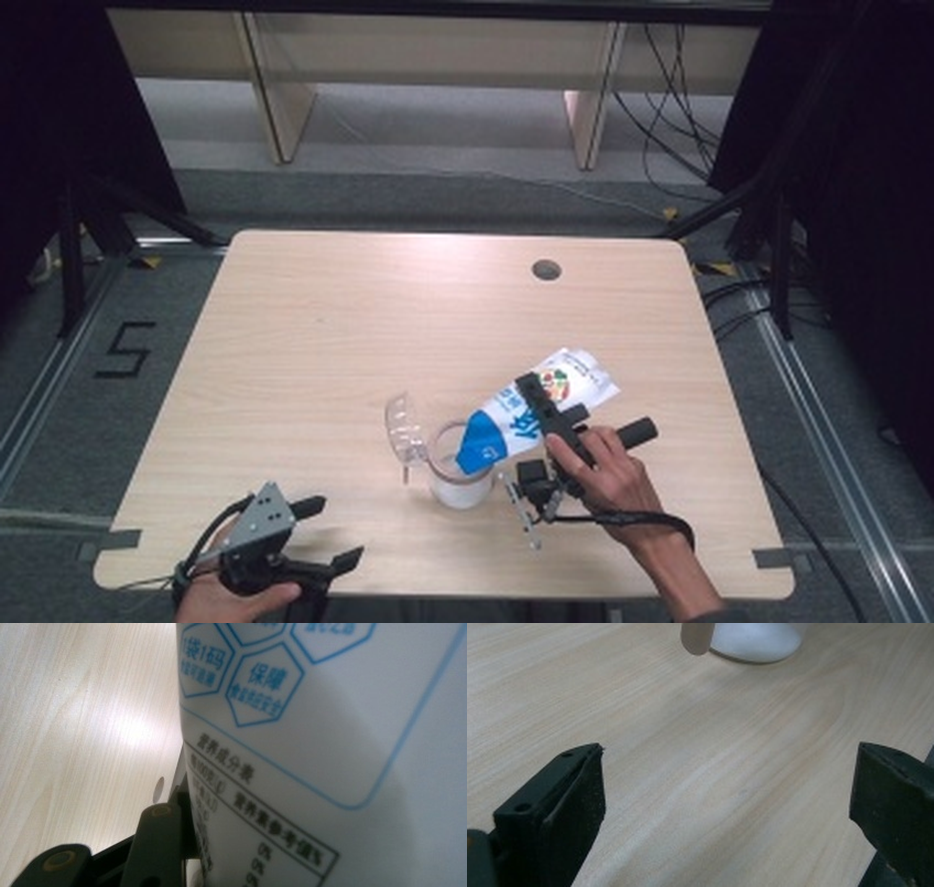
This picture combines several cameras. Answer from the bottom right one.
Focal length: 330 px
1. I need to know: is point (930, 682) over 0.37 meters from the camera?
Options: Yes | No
No
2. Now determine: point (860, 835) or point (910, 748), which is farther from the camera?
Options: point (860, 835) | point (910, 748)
point (910, 748)
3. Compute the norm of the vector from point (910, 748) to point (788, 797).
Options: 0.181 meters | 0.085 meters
0.085 meters
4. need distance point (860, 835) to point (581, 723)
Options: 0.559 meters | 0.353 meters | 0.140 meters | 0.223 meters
0.140 meters
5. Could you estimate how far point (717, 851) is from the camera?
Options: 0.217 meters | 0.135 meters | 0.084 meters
0.135 meters
